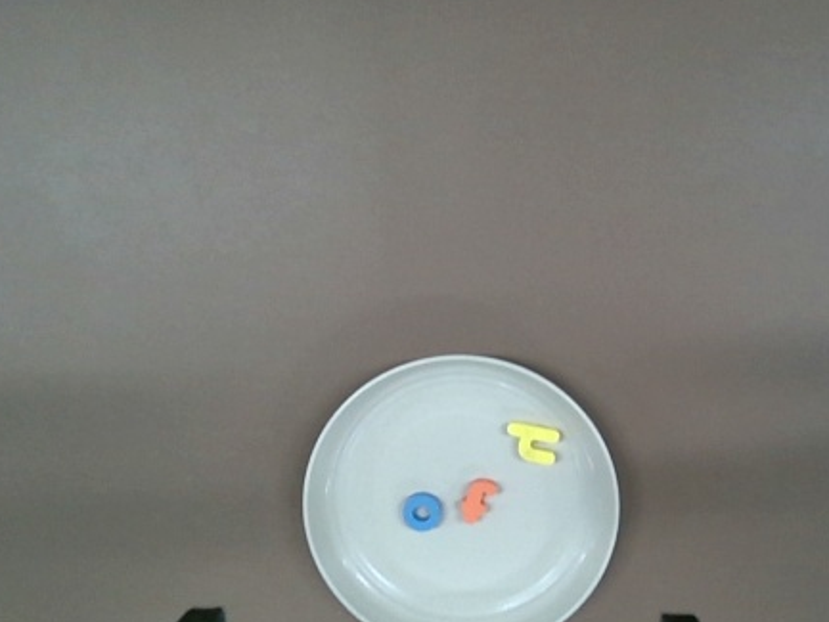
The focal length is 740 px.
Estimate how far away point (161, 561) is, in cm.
50.1
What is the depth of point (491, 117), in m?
0.447
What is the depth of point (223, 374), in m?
0.478
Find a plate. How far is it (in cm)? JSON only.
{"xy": [462, 487], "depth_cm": 48.1}
